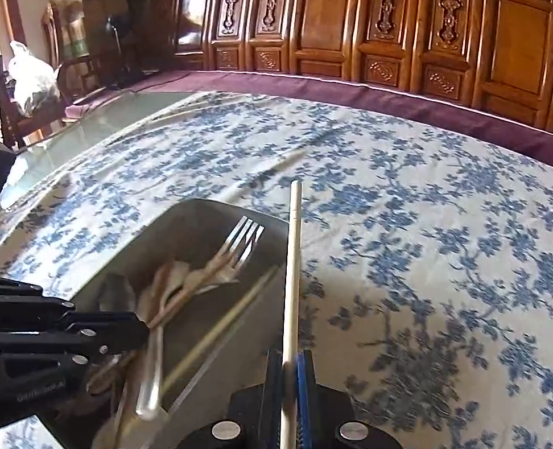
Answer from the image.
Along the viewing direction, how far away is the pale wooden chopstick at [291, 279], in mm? 151
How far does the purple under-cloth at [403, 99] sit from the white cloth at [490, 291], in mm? 887
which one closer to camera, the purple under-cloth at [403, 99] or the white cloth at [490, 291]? white cloth
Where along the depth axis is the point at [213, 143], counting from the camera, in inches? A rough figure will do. 20
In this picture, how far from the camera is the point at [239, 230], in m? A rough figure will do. 0.28
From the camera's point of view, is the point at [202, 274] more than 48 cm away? Nope
